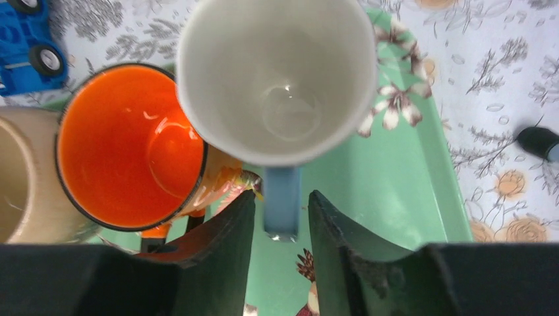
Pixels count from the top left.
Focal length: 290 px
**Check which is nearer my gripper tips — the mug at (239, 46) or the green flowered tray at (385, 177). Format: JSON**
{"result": "mug"}

